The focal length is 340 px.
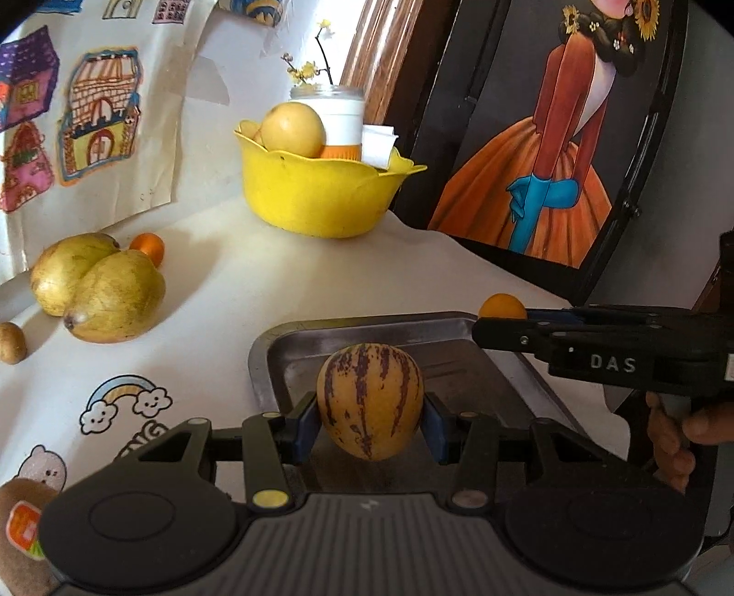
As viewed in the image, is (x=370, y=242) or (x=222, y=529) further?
(x=370, y=242)

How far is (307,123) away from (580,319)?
0.850ft

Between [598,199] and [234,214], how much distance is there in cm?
96.1

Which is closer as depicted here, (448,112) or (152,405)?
(152,405)

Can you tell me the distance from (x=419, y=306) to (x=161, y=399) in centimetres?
22.7

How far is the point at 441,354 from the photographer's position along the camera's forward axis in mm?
254

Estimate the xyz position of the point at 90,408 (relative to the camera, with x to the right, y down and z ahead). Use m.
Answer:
(-0.152, 0.050, 0.134)

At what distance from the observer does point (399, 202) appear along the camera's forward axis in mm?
688

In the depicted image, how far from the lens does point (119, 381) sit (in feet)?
0.508

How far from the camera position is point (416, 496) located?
0.060 meters

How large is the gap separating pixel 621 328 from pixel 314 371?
17.6 cm

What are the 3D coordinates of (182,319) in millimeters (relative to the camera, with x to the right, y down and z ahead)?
(-129, 1, 211)

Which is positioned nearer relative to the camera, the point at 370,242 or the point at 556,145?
the point at 370,242

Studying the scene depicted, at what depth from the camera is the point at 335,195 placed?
298mm

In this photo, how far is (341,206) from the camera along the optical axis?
1.025 feet

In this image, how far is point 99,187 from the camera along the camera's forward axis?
0.629 feet

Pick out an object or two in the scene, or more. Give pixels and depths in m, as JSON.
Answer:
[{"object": "bowl", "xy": [317, 197], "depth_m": 0.299}]

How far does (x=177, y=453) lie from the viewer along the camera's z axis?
0.076 metres
